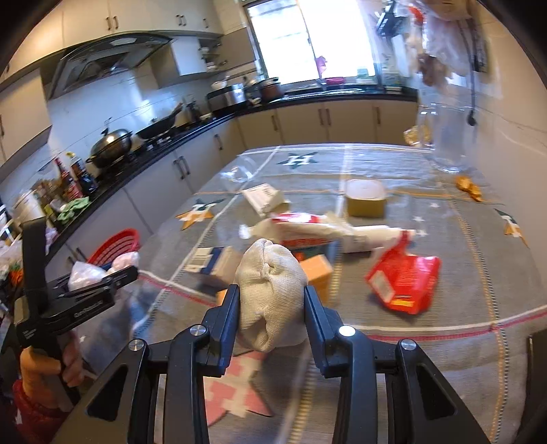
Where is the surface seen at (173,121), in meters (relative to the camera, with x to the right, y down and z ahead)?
(-0.673, -0.803, 1.202)

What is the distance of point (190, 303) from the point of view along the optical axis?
238mm

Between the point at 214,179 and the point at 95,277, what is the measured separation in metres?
0.399

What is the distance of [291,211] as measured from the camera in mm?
336

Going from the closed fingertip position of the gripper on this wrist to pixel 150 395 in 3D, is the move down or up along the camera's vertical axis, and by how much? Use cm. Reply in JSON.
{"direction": "down", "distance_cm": 2.5}

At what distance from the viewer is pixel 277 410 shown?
0.423ft

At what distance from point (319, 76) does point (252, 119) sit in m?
0.756

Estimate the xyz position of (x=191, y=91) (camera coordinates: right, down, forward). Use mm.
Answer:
(-800, -1485, 1672)

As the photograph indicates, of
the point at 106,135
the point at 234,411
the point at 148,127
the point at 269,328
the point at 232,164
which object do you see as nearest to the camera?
the point at 269,328

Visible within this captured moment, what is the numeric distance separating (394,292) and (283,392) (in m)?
0.131

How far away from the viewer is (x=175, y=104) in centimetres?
153.9

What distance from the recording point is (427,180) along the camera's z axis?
0.317 meters

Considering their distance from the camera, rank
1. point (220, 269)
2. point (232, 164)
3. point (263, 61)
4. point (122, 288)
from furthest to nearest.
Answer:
point (263, 61) → point (232, 164) → point (122, 288) → point (220, 269)

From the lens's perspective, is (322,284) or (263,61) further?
(263,61)

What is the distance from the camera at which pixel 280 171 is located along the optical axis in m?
0.466

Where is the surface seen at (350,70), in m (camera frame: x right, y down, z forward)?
(0.744, -1.519, 1.366)

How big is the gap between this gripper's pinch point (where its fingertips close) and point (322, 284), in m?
0.070

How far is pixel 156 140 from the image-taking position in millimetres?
1179

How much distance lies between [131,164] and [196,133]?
1.550ft

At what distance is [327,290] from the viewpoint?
0.185 meters

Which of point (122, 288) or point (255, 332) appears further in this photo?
point (122, 288)

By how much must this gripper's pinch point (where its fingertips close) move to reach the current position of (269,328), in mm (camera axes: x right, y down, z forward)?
(-1, 11, -29)

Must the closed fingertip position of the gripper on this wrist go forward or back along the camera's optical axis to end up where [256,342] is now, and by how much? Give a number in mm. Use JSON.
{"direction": "back", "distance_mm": 26}

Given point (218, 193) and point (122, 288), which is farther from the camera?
point (218, 193)

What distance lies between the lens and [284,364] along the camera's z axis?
0.158 m

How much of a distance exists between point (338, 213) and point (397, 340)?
0.666 ft
